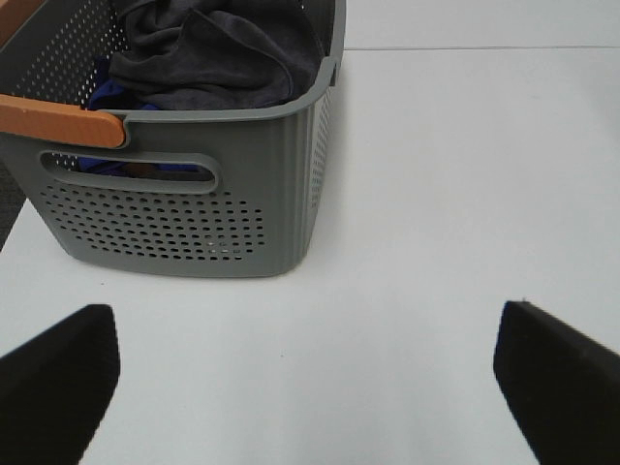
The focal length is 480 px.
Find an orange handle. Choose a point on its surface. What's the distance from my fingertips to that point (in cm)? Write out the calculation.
Where the fingertips would meet: pixel (307, 337), depth ≈ 12.1 cm
Orange handle: pixel (58, 122), depth ≈ 28.4 cm
Forward = object depth - fingertip depth = 28.4 - 12.1 = 16.3 cm
Right of the fingertips ≈ -14.7 cm
Down from the fingertips ≈ -8.4 cm
Total distance = √(forward² + right² + down²) = √(16.3² + (-14.7)² + (-8.4)²) = 23.5 cm
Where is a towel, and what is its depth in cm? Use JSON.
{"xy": [223, 58], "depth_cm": 48.1}
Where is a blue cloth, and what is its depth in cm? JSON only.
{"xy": [111, 96], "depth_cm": 48.9}
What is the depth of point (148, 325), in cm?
40.1
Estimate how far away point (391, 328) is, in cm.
40.0
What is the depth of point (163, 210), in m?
0.355
